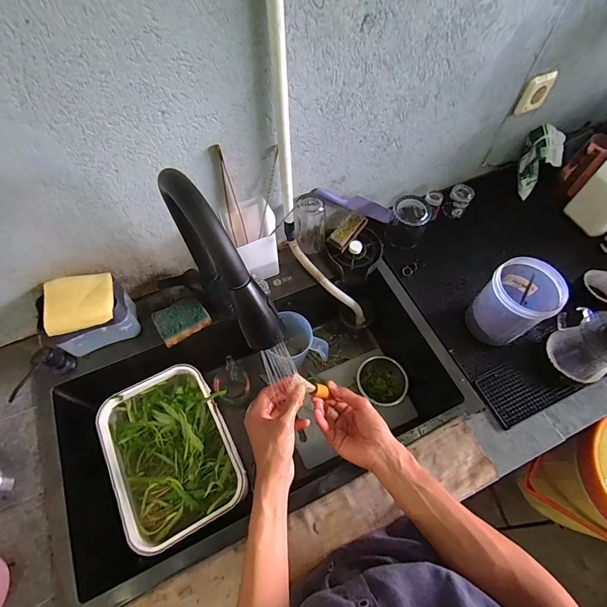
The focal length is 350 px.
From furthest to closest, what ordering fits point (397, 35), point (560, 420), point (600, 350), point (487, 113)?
1. point (487, 113)
2. point (560, 420)
3. point (600, 350)
4. point (397, 35)

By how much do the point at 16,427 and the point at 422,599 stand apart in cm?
67.8

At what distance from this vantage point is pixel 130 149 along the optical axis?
19.01 inches

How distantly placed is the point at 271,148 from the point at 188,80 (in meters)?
0.168

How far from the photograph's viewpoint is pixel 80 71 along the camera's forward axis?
38.9cm

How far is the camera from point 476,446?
0.613 metres

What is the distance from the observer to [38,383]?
63.5cm

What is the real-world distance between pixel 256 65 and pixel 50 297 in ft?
1.606

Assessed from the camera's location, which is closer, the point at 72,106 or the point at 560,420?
the point at 72,106

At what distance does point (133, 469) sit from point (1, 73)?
1.997 ft

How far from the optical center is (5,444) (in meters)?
0.589

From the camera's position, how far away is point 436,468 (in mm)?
593

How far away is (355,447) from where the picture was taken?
20.44 inches

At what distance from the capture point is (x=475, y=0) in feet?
1.698

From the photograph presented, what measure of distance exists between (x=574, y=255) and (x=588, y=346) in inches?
13.23

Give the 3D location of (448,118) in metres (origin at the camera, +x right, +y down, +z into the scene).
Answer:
(0.293, -0.374, 0.701)

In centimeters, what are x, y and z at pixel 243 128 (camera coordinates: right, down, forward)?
(-9.2, -27.0, 53.4)

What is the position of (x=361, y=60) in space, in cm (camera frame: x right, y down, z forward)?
(8.8, -36.6, 52.2)

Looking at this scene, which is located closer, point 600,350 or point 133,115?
point 133,115

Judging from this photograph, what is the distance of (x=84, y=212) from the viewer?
53.0cm

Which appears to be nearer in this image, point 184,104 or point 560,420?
point 184,104

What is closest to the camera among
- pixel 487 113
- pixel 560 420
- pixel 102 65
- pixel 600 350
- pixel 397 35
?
pixel 102 65

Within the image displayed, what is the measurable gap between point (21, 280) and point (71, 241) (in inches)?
4.76
